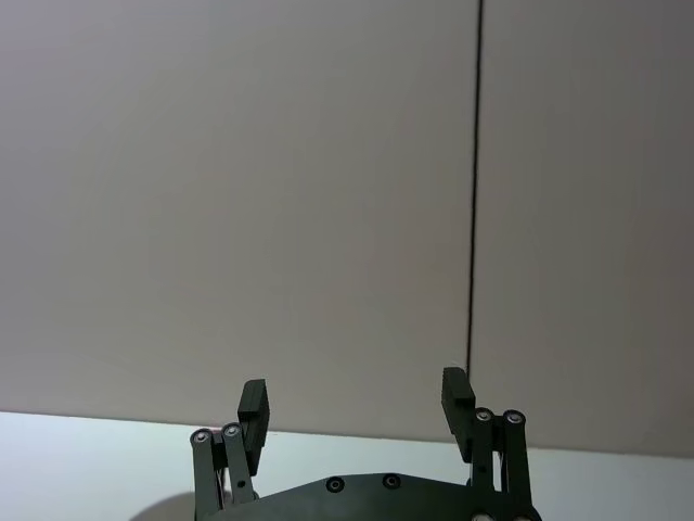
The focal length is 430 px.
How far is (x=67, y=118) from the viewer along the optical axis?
1.370ft

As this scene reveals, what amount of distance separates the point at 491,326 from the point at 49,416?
53.6cm

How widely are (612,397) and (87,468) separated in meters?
0.537

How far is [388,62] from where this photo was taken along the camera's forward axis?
0.352m

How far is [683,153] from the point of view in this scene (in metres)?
0.331

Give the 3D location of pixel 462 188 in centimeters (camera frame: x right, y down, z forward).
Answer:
(10.2, -6.4, 37.2)

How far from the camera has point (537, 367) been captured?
1.350ft

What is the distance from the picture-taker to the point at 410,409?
0.452 m

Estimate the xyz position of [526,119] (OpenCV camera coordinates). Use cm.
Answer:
(14.8, -11.5, 34.5)

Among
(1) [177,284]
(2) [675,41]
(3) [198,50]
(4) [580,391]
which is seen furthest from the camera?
(1) [177,284]

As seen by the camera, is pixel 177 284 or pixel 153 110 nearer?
pixel 153 110

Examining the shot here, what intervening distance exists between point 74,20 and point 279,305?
326mm

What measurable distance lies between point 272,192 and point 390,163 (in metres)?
0.115

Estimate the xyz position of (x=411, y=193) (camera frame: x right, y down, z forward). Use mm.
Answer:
(59, -60, 382)

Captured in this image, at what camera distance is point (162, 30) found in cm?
37.6

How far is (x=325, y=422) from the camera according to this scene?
47.7cm

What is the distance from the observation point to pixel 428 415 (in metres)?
0.450

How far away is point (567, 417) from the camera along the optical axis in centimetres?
42.2

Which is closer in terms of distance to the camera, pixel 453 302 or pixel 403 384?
pixel 453 302

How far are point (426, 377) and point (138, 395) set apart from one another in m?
0.344

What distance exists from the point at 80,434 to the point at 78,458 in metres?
0.041

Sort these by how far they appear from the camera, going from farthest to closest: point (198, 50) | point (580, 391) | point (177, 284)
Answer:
point (177, 284)
point (580, 391)
point (198, 50)

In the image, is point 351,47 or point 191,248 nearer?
point 351,47
